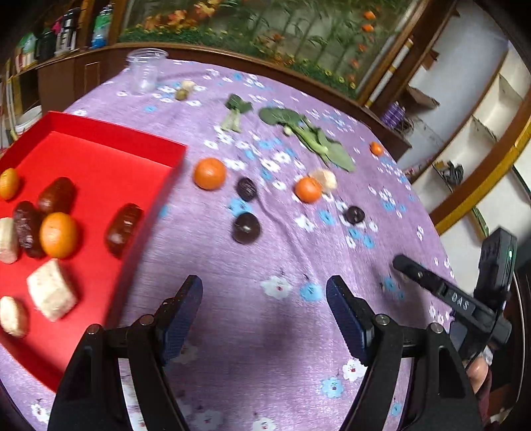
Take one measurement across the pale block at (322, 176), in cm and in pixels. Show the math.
Physical size ≈ 3.6 cm
Edge pixels: (316, 169), (334, 189)
Size in pixels = √((334 - 316)² + (189 - 169)²) = 27 px
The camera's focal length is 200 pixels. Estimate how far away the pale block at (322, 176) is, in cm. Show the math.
Depth = focal length × physical size / size in pixels = 200 × 3.6 / 27 = 26.7 cm
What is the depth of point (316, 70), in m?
1.069
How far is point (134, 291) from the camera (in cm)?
12.2
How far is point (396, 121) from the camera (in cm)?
119.7
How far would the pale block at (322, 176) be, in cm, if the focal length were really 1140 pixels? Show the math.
Depth = focal length × physical size / size in pixels = 1140 × 3.6 / 27 = 152.0 cm
